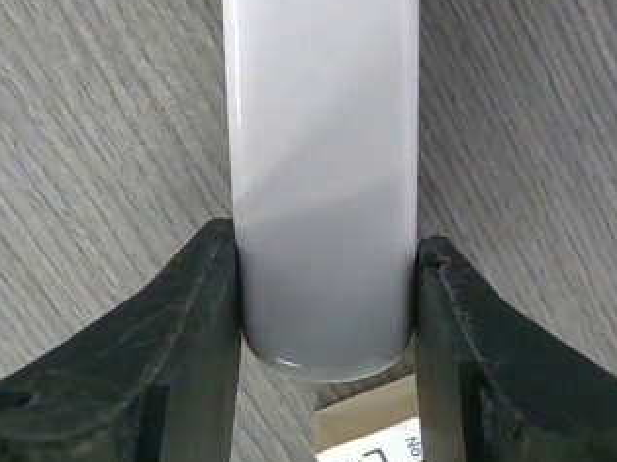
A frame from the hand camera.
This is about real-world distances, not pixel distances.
how far is it the point at (328, 251) to the point at (10, 235)
Roughly is fine. Answer in a sentence.
The estimated distance from the point at (10, 235) to the point at (328, 251) is 3 in.
Please report the distance between the lens and the stapler @ (320, 8). Roughly is fine. Answer in a sentence.
In this image, the depth of the stapler @ (320, 8) is roughly 5 in.
how far away is the point at (183, 421) from the camera in this shot
Roughly is fine. Answer in a sentence.
In camera coordinates, the point at (183, 421) has a depth of 4 in.
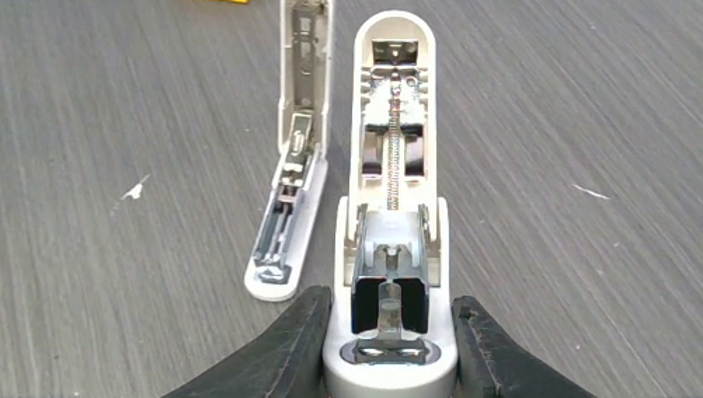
how far is it the stubby stapler @ (394, 111) to the point at (66, 188)
Roughly is fine. Answer in a sentence.
The estimated distance from the point at (66, 188) to the stubby stapler @ (394, 111) is 12 in.
Please report the distance between the lens and the stubby stapler @ (394, 111). Roughly is fine. Answer in a sentence.
In this image, the depth of the stubby stapler @ (394, 111) is roughly 7 in.
how far away is the point at (293, 156) from the camera in this shot
Roughly is fine. Answer in a sentence.
In camera coordinates, the point at (293, 156) has a depth of 14 in.
